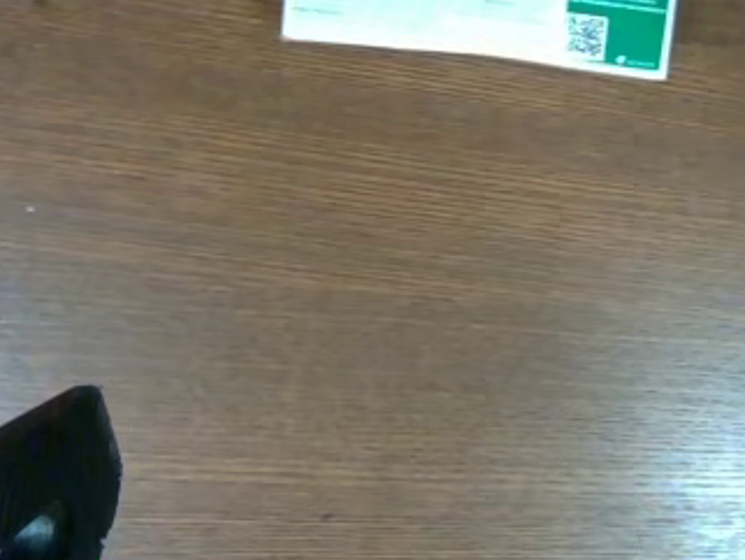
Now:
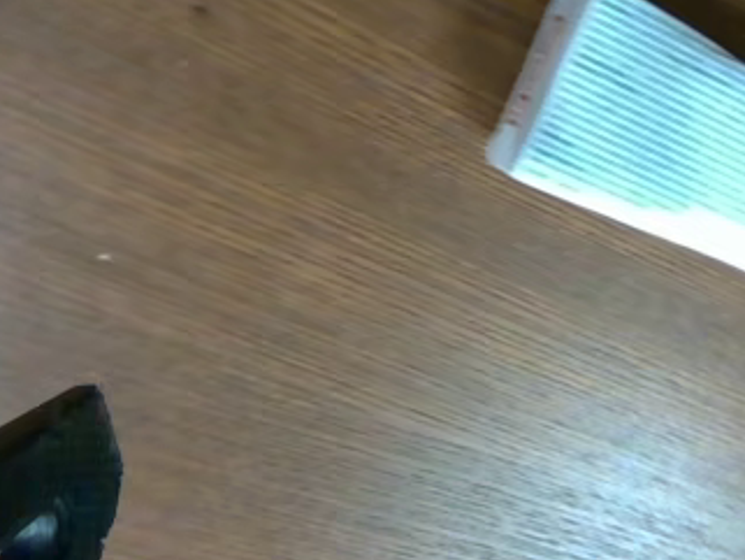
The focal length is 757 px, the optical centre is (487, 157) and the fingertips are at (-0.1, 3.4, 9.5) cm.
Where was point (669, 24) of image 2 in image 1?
out of view
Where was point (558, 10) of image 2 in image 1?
out of view
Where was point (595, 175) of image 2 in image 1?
[349, 14]
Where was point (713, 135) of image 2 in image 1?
out of view
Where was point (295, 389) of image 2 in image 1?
[210, 277]
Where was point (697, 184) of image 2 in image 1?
out of view
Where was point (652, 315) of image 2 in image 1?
[488, 137]
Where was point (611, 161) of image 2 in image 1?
[358, 0]
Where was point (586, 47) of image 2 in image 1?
out of view
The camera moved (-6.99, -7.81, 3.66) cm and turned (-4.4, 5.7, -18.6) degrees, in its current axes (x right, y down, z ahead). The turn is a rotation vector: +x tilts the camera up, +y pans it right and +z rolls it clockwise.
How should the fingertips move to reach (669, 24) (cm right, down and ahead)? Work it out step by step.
Same point in image 1: out of view, so can't triangulate
Depth by eye: about 17.7 cm
Right of the camera = (x - centre x) * depth / focal length = (669 - 487) * 17.7 / 757 = 4.3 cm
Down from the camera = (y - centre y) * depth / focal length = (24 - 157) * 17.7 / 757 = -3.1 cm
Offset = (right, down, depth) - fingertips = (4.3, -3.1, 17.7) - (-0.1, 3.4, 9.5) = (4.4, -6.5, 8.2) cm
Would the fingertips close on that exact spot? no
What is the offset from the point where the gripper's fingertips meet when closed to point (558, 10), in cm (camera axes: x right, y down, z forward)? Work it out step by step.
Same point in image 1: out of view, so can't triangulate
Depth by eye: about 18.3 cm
Right of the camera = (x - centre x) * depth / focal length = (558 - 487) * 18.3 / 757 = 1.7 cm
Down from the camera = (y - centre y) * depth / focal length = (10 - 157) * 18.3 / 757 = -3.6 cm
Offset = (right, down, depth) - fingertips = (1.7, -3.6, 18.3) - (-0.1, 3.4, 9.5) = (1.8, -7.0, 8.8) cm
Would the fingertips close on that exact spot? no
